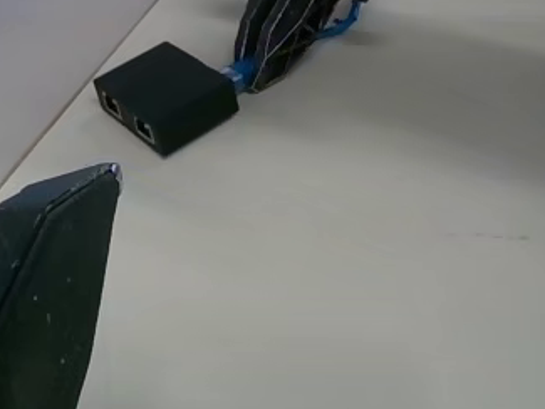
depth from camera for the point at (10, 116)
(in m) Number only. 0.33
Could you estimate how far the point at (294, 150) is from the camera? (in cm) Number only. 29
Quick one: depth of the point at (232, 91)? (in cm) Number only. 30
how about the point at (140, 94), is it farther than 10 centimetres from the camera Yes
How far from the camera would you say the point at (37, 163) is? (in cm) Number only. 30
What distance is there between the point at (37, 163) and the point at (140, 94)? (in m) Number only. 0.06
